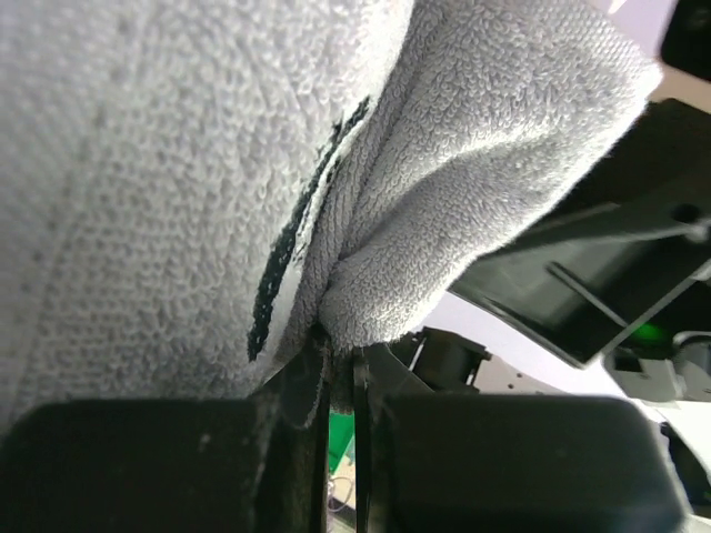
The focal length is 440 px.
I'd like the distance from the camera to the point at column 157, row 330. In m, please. 0.076 meters
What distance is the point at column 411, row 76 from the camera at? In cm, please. 10.8 centimeters
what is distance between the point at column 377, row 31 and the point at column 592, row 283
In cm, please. 12.7 centimeters
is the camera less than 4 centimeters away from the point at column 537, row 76 No
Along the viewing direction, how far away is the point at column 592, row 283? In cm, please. 16.2 centimeters
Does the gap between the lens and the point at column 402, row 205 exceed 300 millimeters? No
